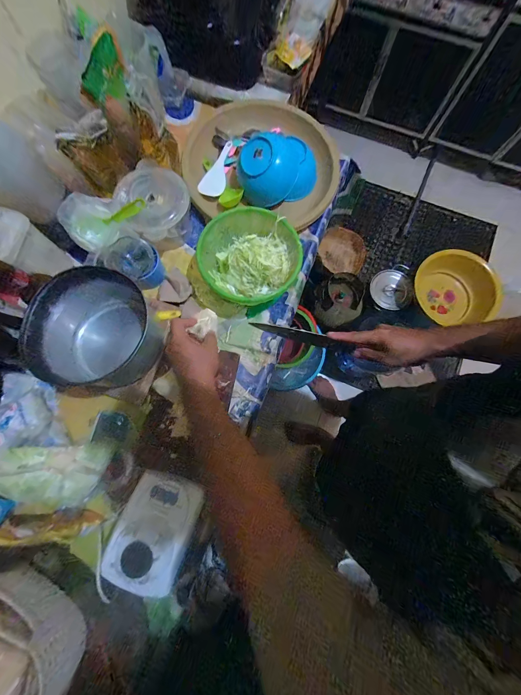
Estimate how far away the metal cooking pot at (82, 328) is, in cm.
54.8
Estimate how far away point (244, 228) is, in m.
0.563
